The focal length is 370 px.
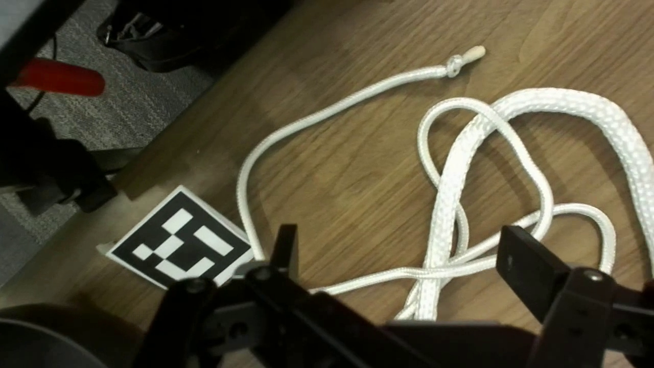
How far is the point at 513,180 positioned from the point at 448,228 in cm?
5.6

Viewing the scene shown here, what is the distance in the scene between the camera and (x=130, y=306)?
0.893 ft

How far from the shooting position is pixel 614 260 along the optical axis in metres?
0.247

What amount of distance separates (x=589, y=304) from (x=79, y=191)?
24.0 centimetres

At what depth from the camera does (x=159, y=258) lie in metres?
0.246

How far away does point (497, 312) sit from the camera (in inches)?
10.10

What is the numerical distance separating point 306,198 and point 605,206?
193 millimetres

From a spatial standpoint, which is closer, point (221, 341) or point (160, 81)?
point (221, 341)

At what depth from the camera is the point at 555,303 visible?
0.094 m

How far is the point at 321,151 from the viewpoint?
0.804 feet

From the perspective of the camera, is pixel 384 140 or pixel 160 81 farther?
pixel 160 81

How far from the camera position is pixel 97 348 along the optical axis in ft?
0.686

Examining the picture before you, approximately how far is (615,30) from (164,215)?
11.55 inches

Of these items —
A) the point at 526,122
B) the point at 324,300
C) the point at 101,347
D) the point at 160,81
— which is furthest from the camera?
the point at 160,81

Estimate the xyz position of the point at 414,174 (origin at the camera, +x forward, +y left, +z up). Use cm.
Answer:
(24.4, -5.6, 0.8)

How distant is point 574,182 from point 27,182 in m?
0.312

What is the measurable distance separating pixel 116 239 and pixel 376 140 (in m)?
0.193

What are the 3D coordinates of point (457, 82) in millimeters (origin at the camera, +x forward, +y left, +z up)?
(232, -80, 65)

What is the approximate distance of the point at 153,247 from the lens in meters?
0.242

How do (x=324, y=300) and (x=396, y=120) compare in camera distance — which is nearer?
(x=324, y=300)

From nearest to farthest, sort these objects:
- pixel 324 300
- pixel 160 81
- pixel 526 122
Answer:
pixel 324 300
pixel 526 122
pixel 160 81

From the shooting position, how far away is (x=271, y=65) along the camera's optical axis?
9.36 inches

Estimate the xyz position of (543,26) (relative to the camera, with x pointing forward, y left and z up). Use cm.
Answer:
(22.3, -12.8, 9.5)
